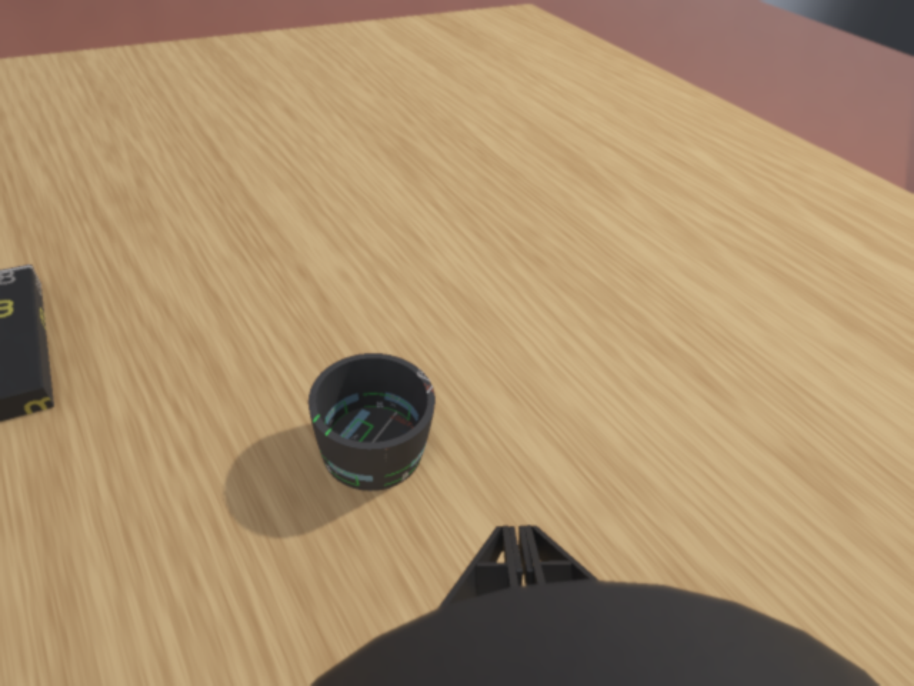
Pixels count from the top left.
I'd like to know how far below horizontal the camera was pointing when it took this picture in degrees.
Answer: 44
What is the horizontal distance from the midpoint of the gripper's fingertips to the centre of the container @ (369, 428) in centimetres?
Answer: 7
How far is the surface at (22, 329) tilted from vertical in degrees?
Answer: 90
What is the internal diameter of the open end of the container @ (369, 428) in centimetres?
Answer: 4
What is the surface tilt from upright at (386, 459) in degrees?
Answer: 4
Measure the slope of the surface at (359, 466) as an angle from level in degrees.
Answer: 85
